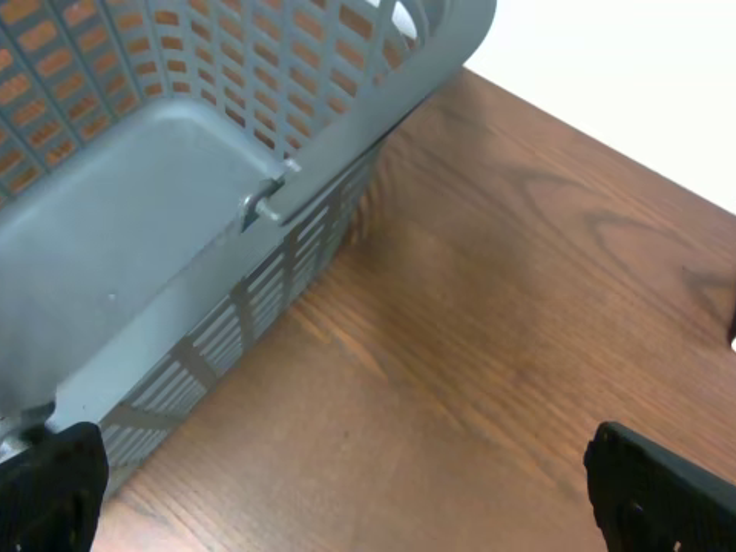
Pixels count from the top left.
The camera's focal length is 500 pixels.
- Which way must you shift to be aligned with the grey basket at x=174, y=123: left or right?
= left
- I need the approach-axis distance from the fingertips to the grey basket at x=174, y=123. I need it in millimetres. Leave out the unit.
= 414
